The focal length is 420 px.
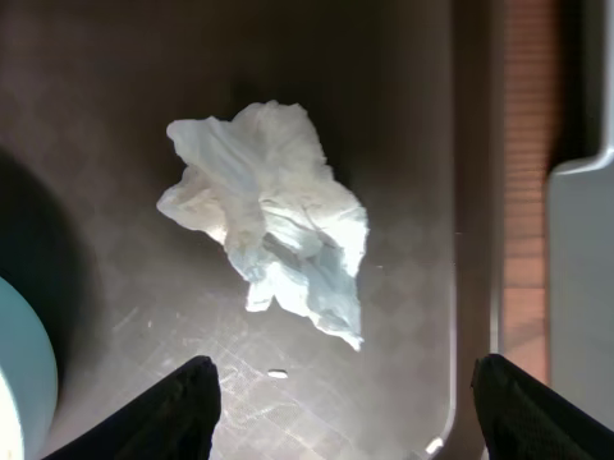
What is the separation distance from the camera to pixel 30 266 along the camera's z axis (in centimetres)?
15.6

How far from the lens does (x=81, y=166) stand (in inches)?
6.04

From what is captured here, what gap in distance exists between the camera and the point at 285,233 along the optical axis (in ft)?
0.473

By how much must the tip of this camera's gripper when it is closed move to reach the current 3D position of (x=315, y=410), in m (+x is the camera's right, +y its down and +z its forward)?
(-0.004, 0.041, 0.077)

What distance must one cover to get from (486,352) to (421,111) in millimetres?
102

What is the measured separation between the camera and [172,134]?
0.104 metres

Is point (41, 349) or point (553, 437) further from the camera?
point (41, 349)

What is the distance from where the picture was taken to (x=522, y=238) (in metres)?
0.174

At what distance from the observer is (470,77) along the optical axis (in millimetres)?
158

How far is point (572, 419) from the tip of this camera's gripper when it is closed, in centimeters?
4.8

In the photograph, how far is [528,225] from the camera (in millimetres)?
174

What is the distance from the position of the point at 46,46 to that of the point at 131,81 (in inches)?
1.11

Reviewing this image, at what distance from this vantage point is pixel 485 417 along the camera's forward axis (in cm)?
8.7

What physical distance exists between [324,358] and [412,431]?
0.053 m

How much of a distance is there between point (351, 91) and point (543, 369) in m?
0.153

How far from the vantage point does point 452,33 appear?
0.521 ft

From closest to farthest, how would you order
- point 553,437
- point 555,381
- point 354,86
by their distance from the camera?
point 553,437 → point 354,86 → point 555,381

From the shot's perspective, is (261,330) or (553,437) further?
(261,330)

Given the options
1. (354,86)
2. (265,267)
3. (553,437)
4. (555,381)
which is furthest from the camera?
(555,381)

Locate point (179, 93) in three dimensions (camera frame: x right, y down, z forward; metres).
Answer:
(-0.045, -0.049, 0.153)

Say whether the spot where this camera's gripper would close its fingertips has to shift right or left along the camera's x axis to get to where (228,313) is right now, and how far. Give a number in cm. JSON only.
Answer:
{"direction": "left", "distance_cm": 3.8}

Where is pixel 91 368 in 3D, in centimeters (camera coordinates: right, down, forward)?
(-8.0, 5.2, 16.2)

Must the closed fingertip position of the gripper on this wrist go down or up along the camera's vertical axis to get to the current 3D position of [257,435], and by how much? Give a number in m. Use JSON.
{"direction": "down", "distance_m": 0.050}

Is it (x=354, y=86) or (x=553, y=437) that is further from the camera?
(x=354, y=86)

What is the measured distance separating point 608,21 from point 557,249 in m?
0.089

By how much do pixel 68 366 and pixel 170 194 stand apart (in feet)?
0.269

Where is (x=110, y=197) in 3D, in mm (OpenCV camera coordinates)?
(-70, -12, 155)
